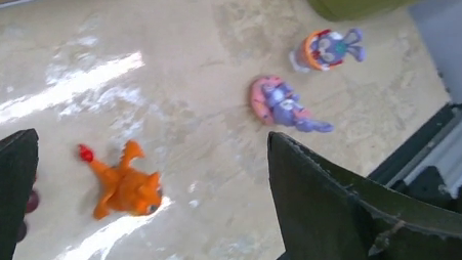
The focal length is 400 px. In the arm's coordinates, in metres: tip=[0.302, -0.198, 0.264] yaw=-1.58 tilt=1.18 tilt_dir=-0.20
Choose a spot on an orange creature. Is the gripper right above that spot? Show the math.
Orange creature: at (132, 191)
Going straight down, the gripper lands at: (46, 170)
Gap right in the image ≈ 0.067 m
Gap up in the image ≈ -0.018 m
Image right, in the arm's axes = (cos(yaw), sin(yaw)) = (cos(-1.58), sin(-1.58)) = (-0.009, -1.000)
Image up, in the arm's axes = (-sin(yaw), cos(yaw)) = (1.000, -0.009)
Move = gap right × image right + gap up × image up = 0.067 × (-0.009, -1.000) + (-0.018) × (1.000, -0.009) = (-0.019, -0.067) m
Goal = tip + move = (0.302, -0.198) + (-0.019, -0.067) = (0.283, -0.265) m
Distance to move = √((-0.019)² + (-0.067)²) = 0.070 m
Lined up (within 0.02 m)? 0.070 ≥ 0.02, so no
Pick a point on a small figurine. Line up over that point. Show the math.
Small figurine: at (322, 51)
Going straight down, the gripper lands at: (46, 170)
Gap right in the image ≈ 0.305 m
Gap up in the image ≈ 0.147 m
Image right, in the arm's axes = (cos(yaw), sin(yaw)) = (cos(-1.58), sin(-1.58)) = (-0.009, -1.000)
Image up, in the arm's axes = (-sin(yaw), cos(yaw)) = (1.000, -0.009)
Move = gap right × image right + gap up × image up = 0.305 × (-0.009, -1.000) + 0.147 × (1.000, -0.009) = (0.144, -0.306) m
Goal = tip + move = (0.302, -0.198) + (0.144, -0.306) = (0.446, -0.504) m
Distance to move = √(0.144² + (-0.306)²) = 0.338 m
Lined up already (within 0.02 m)? 0.338 ≥ 0.02, so no
